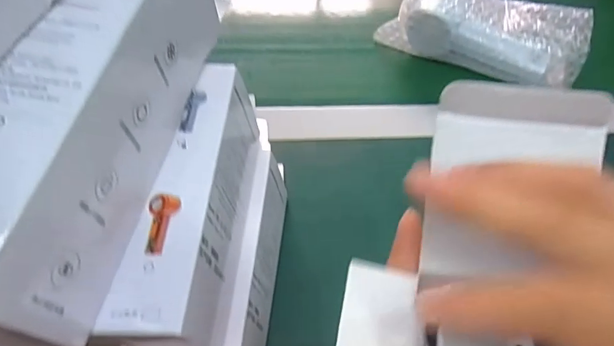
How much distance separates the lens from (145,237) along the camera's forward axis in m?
0.227

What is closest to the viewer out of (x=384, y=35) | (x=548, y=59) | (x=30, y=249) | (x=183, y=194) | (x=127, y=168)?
(x=30, y=249)

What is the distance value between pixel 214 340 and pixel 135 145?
0.126 metres

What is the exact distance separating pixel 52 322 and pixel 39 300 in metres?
0.015

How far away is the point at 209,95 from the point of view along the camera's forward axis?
0.273 m

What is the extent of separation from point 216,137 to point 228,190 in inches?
1.23

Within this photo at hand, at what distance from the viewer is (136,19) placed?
204mm

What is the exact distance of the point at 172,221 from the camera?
0.757ft

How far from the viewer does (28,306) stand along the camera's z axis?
166 mm

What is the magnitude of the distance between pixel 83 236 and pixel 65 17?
9.2 centimetres

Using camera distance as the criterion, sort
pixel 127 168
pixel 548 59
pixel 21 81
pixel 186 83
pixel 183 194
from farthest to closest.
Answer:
1. pixel 548 59
2. pixel 186 83
3. pixel 183 194
4. pixel 127 168
5. pixel 21 81

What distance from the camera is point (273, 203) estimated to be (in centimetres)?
34.1

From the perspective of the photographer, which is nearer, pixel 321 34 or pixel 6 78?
pixel 6 78

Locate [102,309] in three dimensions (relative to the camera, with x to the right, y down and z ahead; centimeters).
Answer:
(-9.0, 6.1, 20.9)

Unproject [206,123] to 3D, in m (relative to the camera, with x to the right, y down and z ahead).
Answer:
(-0.055, -0.028, 0.263)

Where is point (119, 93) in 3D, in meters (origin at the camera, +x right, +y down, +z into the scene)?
(-0.077, -0.033, 0.200)

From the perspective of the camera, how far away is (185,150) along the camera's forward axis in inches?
9.96

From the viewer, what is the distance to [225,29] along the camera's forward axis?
489mm

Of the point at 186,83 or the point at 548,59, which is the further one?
the point at 548,59

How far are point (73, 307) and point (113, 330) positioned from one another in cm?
2.3

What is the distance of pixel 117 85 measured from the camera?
0.198 m

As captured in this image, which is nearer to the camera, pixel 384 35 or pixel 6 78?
pixel 6 78

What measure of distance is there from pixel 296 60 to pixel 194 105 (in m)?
0.248
